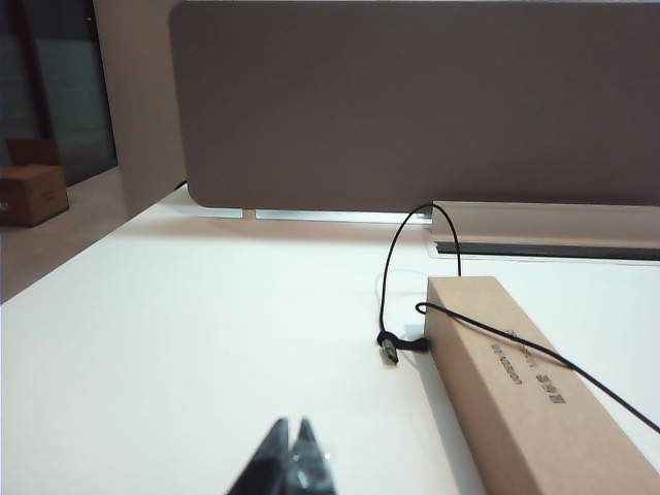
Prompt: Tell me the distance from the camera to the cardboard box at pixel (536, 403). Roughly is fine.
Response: 287 millimetres

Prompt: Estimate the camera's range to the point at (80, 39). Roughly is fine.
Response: 3730 millimetres

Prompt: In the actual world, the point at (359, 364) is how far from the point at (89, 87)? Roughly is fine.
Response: 4273 millimetres

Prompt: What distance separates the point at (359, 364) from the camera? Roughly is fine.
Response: 436 millimetres

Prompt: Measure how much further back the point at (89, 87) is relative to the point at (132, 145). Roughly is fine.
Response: 1633 millimetres

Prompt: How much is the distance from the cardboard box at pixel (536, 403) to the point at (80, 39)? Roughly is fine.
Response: 4431 millimetres

